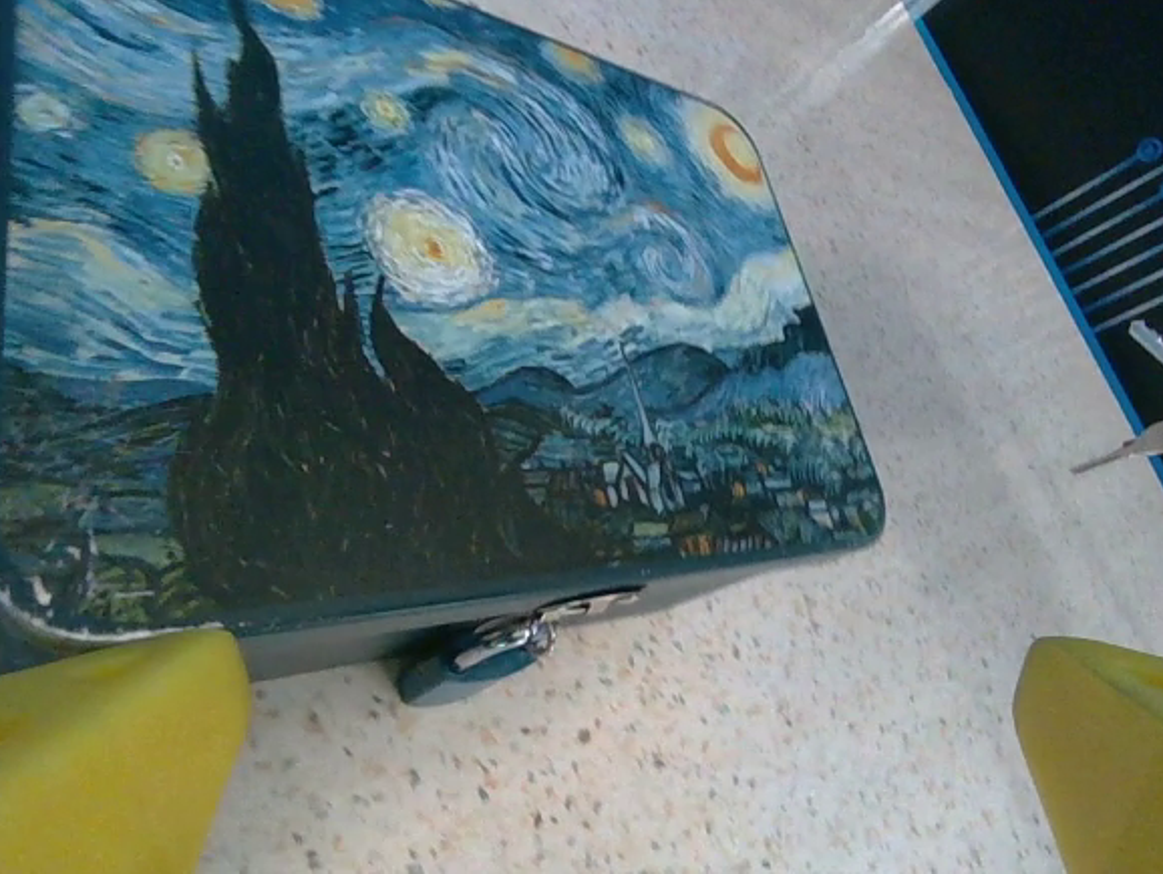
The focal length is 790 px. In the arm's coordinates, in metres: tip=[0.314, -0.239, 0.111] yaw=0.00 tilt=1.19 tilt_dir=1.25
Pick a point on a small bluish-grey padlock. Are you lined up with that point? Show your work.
Small bluish-grey padlock: pixel (465, 657)
Going straight down, the gripper lands at: (328, 776)
Gap right in the picture ~ 0.010 m
Gap up in the picture ~ 0.018 m
Picture right, in the arm's axes = (cos(yaw), sin(yaw)) = (cos(0.00), sin(0.00)) = (1.000, 0.000)
Picture up, in the arm's axes = (-sin(yaw), cos(yaw)) = (0.000, 1.000)
Move = gap right * picture right + gap up * picture up = 0.010 * (1.000, 0.000) + 0.018 * (0.000, 1.000) = (0.010, 0.018) m
Target = tip + move = (0.314, -0.239) + (0.010, 0.018) = (0.324, -0.221) m
Distance to move = sqrt(0.010**2 + 0.018**2) = 0.021 m
Lined up (within 0.02 m)? 0.021 >= 0.02, so no
